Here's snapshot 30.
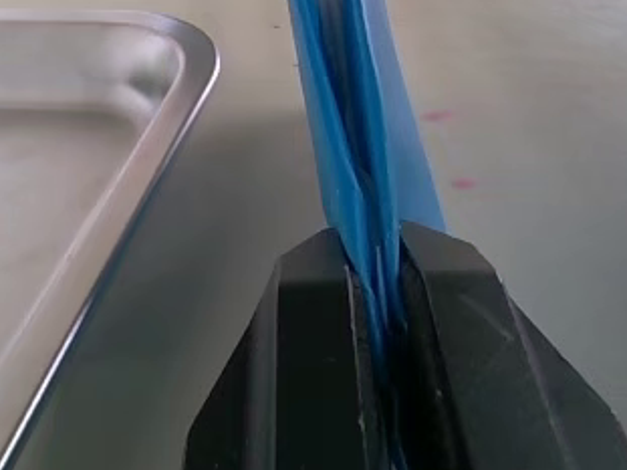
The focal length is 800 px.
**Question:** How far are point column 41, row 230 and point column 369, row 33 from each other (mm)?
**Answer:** 150 mm

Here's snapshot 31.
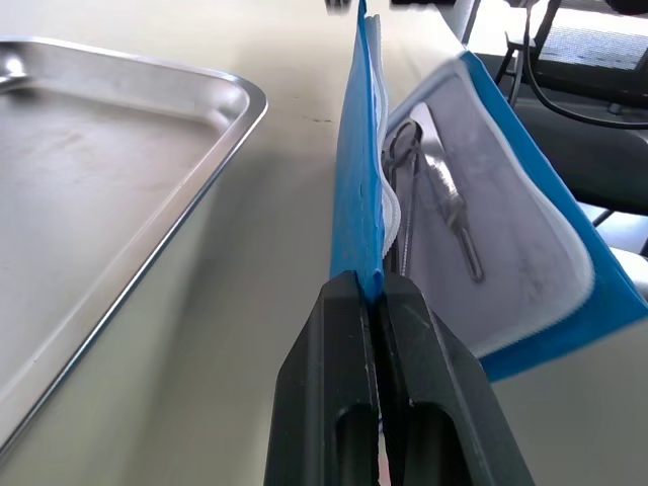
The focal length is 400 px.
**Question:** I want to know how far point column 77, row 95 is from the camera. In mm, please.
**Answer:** 280 mm

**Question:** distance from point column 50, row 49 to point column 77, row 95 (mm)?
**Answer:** 31 mm

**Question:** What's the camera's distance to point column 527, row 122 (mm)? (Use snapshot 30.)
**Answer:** 254 mm

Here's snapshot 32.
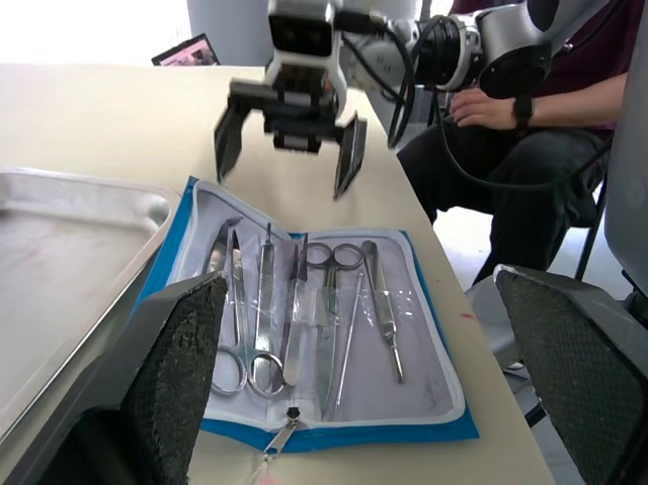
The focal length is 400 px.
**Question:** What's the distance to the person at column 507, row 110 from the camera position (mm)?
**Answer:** 810 mm

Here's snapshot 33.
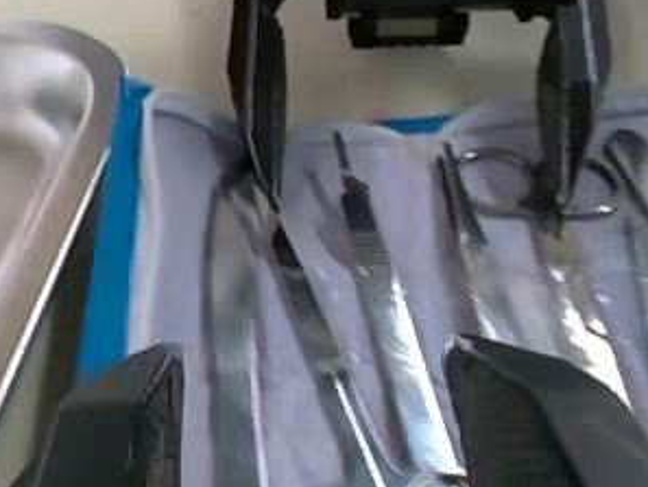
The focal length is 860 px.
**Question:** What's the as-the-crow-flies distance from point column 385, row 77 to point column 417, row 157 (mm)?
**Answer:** 52 mm

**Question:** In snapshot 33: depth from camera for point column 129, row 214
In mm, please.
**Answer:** 207 mm

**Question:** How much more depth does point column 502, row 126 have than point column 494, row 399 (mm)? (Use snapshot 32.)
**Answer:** 624 mm

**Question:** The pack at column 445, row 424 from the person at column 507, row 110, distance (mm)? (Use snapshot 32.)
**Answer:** 785 mm

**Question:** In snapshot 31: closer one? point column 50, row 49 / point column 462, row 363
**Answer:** Point column 462, row 363

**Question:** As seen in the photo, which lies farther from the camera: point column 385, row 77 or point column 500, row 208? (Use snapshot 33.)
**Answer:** Point column 385, row 77

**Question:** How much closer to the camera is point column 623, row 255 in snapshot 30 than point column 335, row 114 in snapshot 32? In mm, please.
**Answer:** 105 mm

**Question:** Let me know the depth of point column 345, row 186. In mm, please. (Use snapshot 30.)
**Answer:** 90 mm

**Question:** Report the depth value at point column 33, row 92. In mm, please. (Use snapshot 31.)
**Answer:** 283 mm

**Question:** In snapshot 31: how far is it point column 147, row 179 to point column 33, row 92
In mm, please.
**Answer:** 146 mm

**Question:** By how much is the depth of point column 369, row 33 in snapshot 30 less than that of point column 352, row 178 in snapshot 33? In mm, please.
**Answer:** 132 mm

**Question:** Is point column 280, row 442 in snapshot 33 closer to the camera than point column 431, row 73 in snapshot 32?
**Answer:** Yes

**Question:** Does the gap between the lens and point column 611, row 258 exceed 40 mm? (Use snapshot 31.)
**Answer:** Yes

